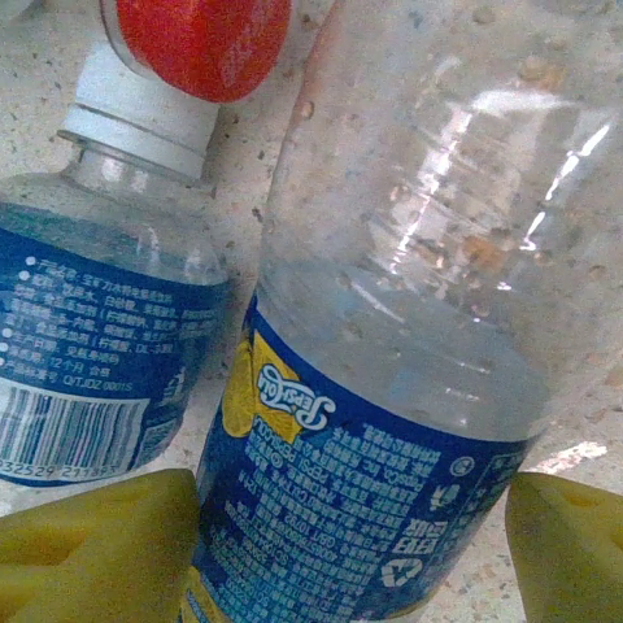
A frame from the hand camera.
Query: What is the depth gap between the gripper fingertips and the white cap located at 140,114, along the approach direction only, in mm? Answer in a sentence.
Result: Along the gripper's pointing direction, the white cap located at 140,114 lies ahead of the fingertips by 43 mm.
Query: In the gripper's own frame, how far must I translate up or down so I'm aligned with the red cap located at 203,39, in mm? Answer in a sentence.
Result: In the gripper frame, the vertical correction needed to align with the red cap located at 203,39 is 75 mm up.
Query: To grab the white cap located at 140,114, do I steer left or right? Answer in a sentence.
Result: The white cap located at 140,114 is positioned to the gripper's left.
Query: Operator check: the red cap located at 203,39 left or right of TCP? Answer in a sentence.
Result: For alignment with the red cap located at 203,39, the direction of travel is left.
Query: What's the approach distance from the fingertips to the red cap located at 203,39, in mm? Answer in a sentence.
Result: The along-axis distance from the fingertips to the red cap located at 203,39 works out to 27 mm.
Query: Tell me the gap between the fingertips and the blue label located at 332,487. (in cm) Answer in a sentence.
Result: The blue label located at 332,487 lies roughly 1.8 cm from the fingertips.
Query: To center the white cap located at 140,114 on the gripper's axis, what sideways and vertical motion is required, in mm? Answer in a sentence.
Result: The sideways and vertical offset from the gripper's axis to the white cap located at 140,114 is 44 mm to the left and 62 mm up.
